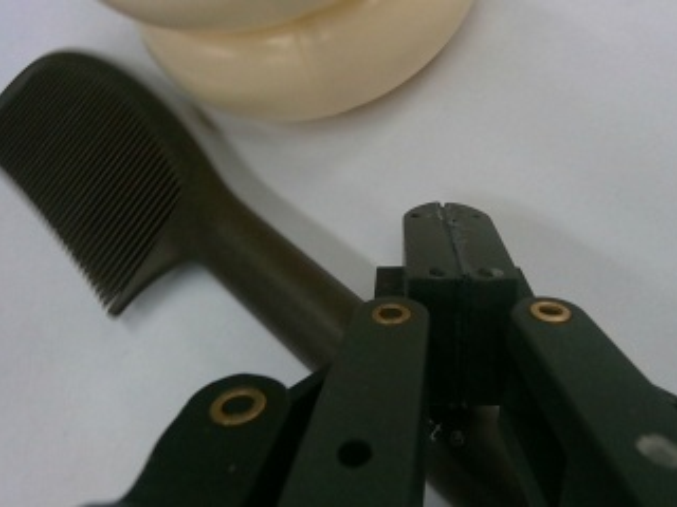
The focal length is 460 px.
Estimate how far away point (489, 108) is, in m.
0.124
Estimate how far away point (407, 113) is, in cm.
12.9
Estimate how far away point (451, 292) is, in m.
0.080
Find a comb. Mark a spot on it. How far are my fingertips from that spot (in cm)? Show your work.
Where the fingertips would meet: at (445, 288), depth ~ 11.2 cm
Comb: at (98, 153), depth ~ 13.7 cm
Forward = object depth - fingertip depth = 13.7 - 11.2 = 2.5 cm
Right of the fingertips ~ -10.2 cm
Down from the fingertips ~ -3.9 cm
Straight-line distance = sqrt(forward**2 + right**2 + down**2) = sqrt(2.5**2 + (-10.2)**2 + (-3.9)**2) = 11.2 cm
